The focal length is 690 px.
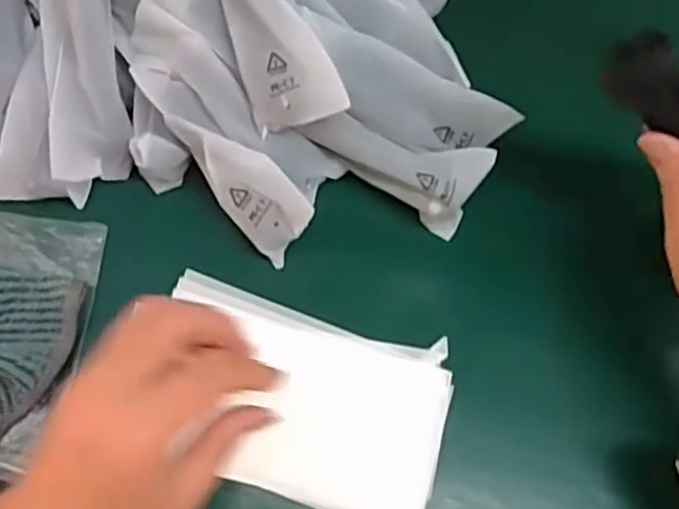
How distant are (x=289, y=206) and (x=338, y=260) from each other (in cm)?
17.8

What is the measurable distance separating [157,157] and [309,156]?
90 millimetres

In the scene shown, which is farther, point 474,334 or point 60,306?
point 474,334

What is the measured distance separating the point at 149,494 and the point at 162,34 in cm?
25.4

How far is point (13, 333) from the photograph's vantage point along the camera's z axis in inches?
14.72

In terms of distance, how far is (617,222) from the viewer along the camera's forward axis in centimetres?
51.2

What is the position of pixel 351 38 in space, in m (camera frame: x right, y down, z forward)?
(0.007, -0.130, 0.410)

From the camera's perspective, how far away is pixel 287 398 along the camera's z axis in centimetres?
35.8

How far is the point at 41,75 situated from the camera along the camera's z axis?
0.393 metres

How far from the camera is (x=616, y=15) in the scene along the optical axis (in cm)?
54.9

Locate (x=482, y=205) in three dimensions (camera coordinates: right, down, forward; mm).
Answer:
(110, -39, 550)

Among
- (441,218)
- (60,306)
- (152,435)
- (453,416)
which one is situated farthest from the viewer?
(453,416)

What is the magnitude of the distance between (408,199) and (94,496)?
0.247 metres

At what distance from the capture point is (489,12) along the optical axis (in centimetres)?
55.1

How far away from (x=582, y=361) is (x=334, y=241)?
0.199 m

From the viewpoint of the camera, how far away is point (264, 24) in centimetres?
38.4

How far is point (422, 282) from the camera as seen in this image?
0.555 metres

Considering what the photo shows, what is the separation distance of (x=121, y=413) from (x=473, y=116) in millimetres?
275

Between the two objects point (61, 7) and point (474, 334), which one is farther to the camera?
point (474, 334)

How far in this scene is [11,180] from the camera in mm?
392

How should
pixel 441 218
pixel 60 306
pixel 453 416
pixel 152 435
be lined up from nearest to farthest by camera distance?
pixel 152 435 < pixel 60 306 < pixel 441 218 < pixel 453 416

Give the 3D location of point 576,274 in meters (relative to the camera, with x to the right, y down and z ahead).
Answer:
(0.171, 0.014, 0.522)

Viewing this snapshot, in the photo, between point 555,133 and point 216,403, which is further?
point 555,133
